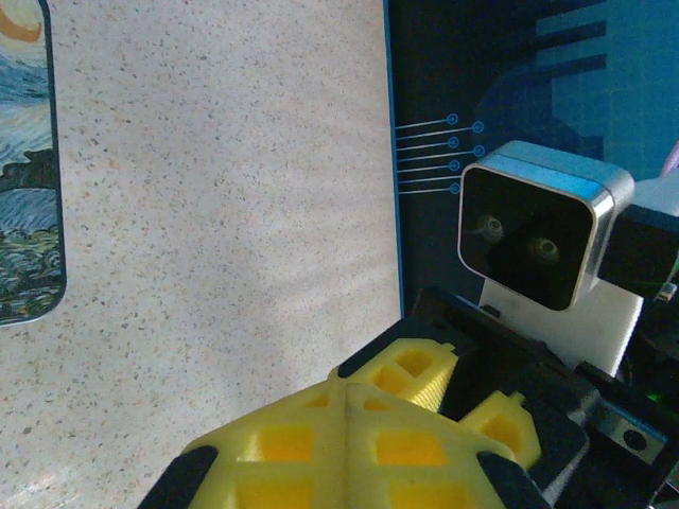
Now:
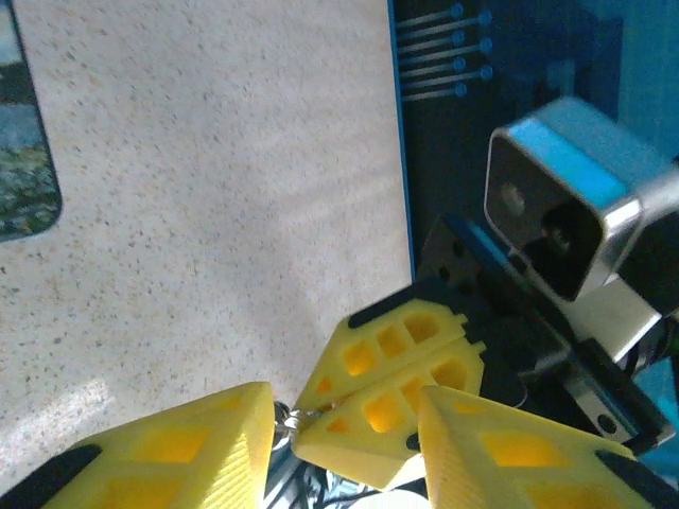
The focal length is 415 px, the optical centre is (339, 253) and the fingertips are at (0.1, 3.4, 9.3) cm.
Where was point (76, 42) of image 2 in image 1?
[103, 130]
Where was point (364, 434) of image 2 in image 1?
out of view
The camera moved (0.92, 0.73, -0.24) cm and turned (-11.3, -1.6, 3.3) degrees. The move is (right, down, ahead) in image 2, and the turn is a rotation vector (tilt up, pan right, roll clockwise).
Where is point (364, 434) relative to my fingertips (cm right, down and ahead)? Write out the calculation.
In image 1: out of view, so can't triangulate
Estimated depth ≈ 12.2 cm
Right of the camera = (x − centre x) × depth ÷ focal length = (364 − 339) × 12.2 ÷ 415 = 0.7 cm
Down from the camera = (y − centre y) × depth ÷ focal length = (434 − 253) × 12.2 ÷ 415 = 5.3 cm
From the fingertips = (right, down, depth) − fingertips = (0.7, 5.3, 12.2) − (0.1, 3.4, 9.3) = (0.6, 1.9, 2.9) cm
If I closed now, would that point be between the fingertips? no
